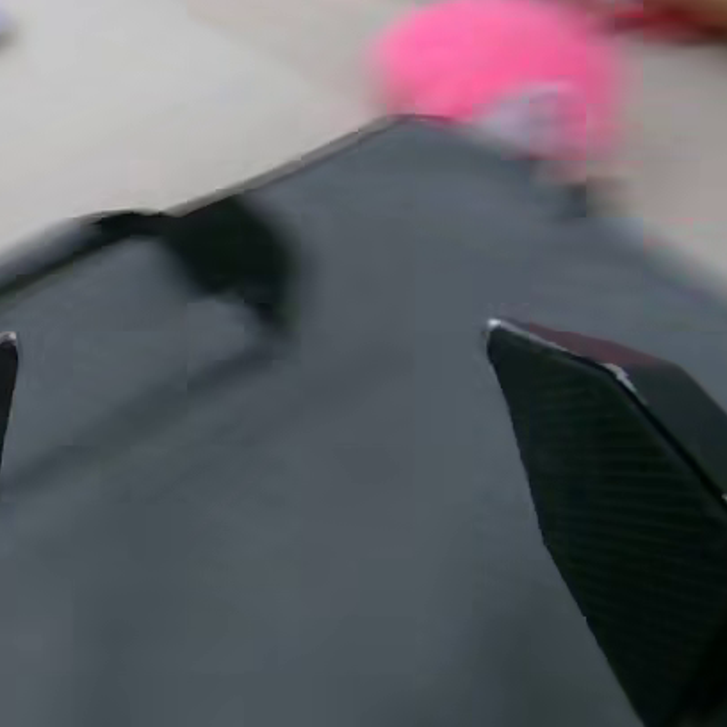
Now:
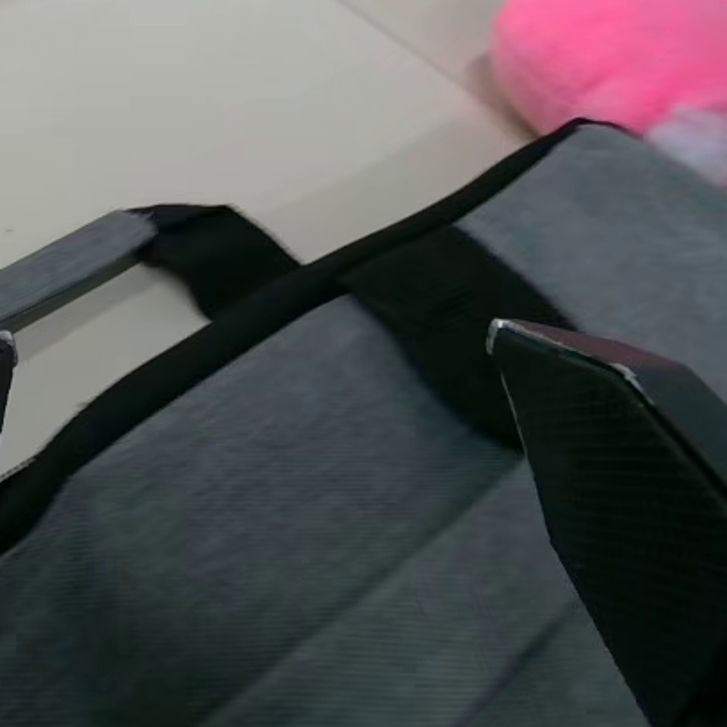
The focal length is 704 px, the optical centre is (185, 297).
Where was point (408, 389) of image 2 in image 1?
[178, 281]
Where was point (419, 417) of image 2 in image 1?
[178, 295]
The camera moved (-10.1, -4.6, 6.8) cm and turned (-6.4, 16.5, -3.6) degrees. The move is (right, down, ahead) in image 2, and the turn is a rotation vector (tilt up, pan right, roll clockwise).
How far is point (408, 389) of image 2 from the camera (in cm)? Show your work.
Same point in image 1: (178, 281)
Lens distortion: small
Corrected for the turn = (178, 281) rotated by (6.4, -16.5, 3.6) degrees = (-29, 192)
Parallax in x = -29 - 408 = -437 px
Pixels from centre = -29 - 185 = -214 px
Depth = (focal length * move right - pixels from centre * move ahead) / parallax = (704 * (-10.1) - (-214) * 6.8) / (-437) = (-7110.4 - (-1455.2)) / (-437) = -5655.2 / (-437) = 12.9 cm
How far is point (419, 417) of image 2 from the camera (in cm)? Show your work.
Same point in image 1: (178, 295)
Lens distortion: small
Corrected for the turn = (178, 295) rotated by (6.4, -16.5, 3.6) degrees = (-29, 206)
Parallax in x = -29 - 419 = -448 px
Pixels from centre = -29 - 185 = -214 px
Depth = (focal length * move right - pixels from centre * move ahead) / parallax = (704 * (-10.1) - (-214) * 6.8) / (-448) = (-7110.4 - (-1455.2)) / (-448) = -5655.2 / (-448) = 12.6 cm
